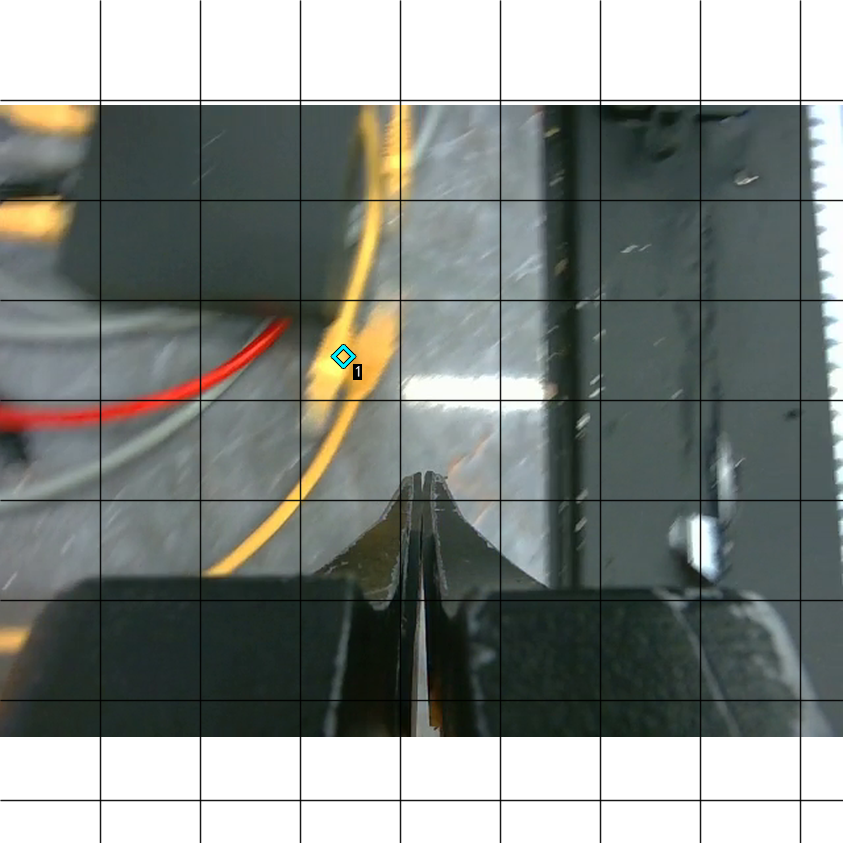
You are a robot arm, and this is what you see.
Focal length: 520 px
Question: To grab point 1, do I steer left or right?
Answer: Left

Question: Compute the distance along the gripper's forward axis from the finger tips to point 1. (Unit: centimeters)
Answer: Approximately 7.0 cm

